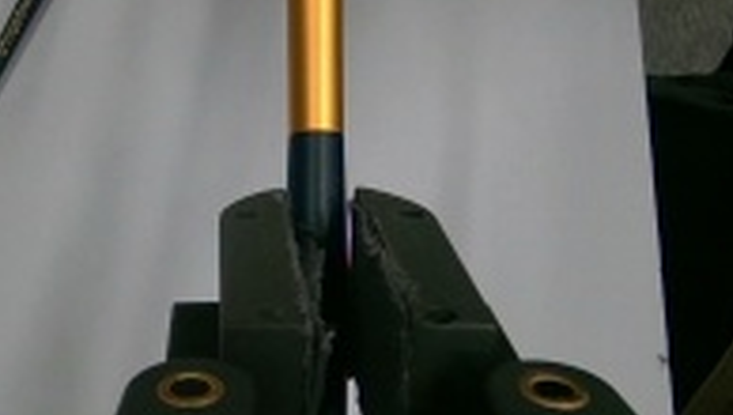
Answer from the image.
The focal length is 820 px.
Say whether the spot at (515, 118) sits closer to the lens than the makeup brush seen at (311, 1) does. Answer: No.
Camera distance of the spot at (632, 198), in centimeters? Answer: 25 cm.
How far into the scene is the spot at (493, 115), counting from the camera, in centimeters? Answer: 25 cm.
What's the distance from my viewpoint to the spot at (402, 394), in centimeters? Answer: 8 cm.
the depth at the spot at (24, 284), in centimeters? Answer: 20 cm.
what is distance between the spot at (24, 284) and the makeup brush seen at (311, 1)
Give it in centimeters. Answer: 14 cm.
